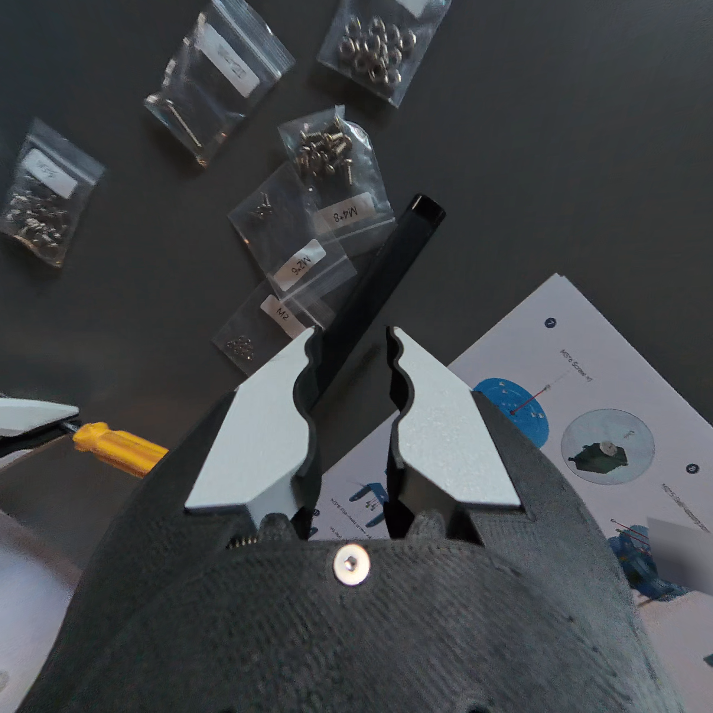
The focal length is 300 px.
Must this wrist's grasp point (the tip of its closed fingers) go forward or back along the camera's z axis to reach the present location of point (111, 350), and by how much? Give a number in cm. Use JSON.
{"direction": "forward", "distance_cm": 2.3}

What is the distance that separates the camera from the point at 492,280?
147mm

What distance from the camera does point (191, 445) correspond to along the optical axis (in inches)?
3.00

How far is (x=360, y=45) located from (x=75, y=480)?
0.30 m

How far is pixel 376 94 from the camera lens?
13.2 centimetres

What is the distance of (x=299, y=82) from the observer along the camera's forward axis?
0.440 feet

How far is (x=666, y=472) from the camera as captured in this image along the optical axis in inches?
5.86

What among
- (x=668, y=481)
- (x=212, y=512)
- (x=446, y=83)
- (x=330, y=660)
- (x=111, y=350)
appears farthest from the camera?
(x=111, y=350)

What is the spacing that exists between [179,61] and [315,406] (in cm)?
17.5

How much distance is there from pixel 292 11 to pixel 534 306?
16.9cm

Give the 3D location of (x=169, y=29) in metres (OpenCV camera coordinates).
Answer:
(-0.083, -0.146, 0.133)

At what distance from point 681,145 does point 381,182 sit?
0.13 metres

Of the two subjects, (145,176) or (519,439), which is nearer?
(519,439)

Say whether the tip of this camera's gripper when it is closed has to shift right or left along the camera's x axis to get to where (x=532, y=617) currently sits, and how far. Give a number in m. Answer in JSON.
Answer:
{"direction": "right", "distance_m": 0.028}

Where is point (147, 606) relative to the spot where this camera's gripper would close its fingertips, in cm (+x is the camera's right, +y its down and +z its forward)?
(-3.0, 5.1, -10.7)

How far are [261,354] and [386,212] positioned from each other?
0.10m

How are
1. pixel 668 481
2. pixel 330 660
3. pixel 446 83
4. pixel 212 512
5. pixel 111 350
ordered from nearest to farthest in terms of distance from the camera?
pixel 330 660, pixel 212 512, pixel 446 83, pixel 668 481, pixel 111 350

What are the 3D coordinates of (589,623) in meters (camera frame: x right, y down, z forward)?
(0.036, 0.042, 0.047)

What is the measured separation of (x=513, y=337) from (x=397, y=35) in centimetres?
14.2

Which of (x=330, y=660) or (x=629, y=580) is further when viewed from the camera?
(x=629, y=580)

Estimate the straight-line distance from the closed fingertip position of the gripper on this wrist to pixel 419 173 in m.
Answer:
0.08

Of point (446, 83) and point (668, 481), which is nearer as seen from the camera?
point (446, 83)

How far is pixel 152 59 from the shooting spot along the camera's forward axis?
13.7 cm

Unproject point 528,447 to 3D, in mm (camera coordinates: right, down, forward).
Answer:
(43, 23, 76)

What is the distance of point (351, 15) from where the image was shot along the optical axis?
125 millimetres

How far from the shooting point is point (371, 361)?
0.535 ft

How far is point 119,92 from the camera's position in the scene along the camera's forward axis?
0.464 ft
